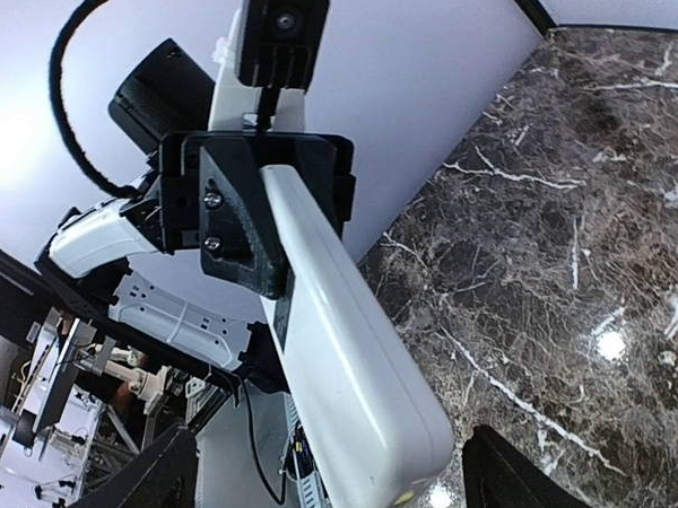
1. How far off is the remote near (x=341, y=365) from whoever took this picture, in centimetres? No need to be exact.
roughly 8 centimetres
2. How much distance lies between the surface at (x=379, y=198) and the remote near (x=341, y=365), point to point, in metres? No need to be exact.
roughly 0.63 metres
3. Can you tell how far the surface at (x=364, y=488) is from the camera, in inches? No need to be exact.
roughly 3 inches
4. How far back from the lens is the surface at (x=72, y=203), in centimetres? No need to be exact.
roughly 57 centimetres
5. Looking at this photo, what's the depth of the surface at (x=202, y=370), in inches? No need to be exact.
roughly 31 inches
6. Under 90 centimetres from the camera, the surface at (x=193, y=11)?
yep
